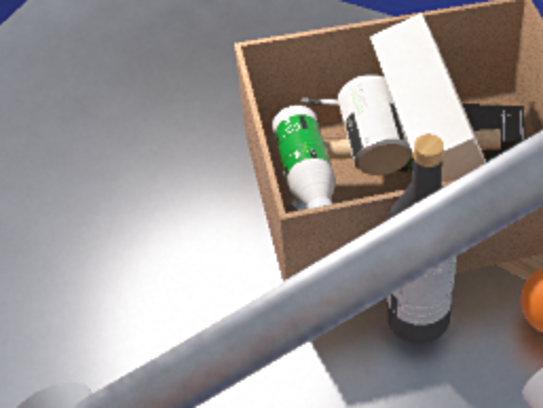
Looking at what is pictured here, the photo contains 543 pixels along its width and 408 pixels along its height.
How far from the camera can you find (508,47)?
1.433 m

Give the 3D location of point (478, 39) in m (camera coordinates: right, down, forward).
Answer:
(0.282, -0.226, 1.411)

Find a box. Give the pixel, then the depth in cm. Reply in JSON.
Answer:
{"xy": [427, 94], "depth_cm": 124.0}

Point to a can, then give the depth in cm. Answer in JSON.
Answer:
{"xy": [372, 125], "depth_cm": 127.6}

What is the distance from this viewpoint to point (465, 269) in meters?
1.296

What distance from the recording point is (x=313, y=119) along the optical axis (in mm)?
1301

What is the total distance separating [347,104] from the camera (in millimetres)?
1314

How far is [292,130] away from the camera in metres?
1.279

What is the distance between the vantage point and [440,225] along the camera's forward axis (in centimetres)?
73.7

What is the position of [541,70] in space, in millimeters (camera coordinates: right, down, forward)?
(359, -177, 1364)

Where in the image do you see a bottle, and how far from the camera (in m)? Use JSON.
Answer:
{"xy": [305, 157], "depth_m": 1.245}

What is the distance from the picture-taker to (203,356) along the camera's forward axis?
0.758m

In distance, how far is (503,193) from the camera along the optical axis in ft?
2.397
